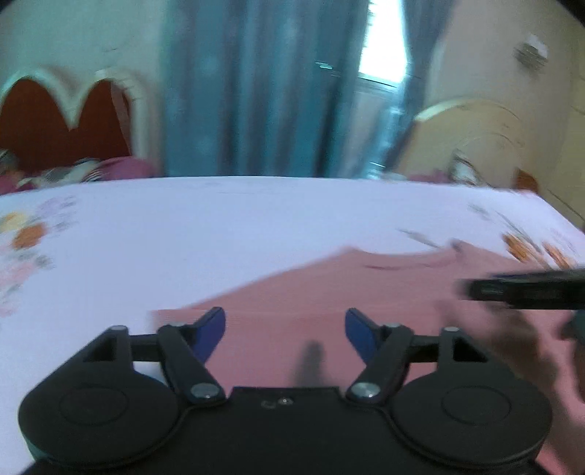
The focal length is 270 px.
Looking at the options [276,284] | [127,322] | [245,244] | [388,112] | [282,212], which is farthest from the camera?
[388,112]

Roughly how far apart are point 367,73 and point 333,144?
43.5 cm

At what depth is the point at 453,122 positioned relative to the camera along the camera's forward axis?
1.263 m

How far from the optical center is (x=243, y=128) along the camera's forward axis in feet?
3.660

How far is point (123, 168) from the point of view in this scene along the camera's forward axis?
104.4cm

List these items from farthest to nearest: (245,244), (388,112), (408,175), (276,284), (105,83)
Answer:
1. (408,175)
2. (388,112)
3. (105,83)
4. (245,244)
5. (276,284)

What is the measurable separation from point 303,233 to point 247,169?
3.395 ft

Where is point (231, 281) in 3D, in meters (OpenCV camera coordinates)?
(-0.043, 0.026, 0.214)

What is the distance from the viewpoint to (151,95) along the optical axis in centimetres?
99.0

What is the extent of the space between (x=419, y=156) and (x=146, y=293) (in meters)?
1.580

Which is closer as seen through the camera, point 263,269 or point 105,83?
point 263,269

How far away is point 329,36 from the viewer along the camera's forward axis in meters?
0.902

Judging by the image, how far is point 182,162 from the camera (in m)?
1.131

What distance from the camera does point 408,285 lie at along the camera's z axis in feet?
0.751

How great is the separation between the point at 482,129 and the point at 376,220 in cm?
167.6

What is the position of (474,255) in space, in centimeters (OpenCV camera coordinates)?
(24.2, 0.9, 28.9)

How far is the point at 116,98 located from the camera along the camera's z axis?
0.915m

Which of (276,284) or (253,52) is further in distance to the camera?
(253,52)

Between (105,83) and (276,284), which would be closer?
(276,284)

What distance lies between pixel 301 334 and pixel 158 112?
4.100 ft

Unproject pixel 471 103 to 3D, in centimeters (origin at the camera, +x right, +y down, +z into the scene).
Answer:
(114.2, -88.6, 119.8)

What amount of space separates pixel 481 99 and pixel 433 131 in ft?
1.612

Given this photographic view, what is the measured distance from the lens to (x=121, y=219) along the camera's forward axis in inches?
10.58
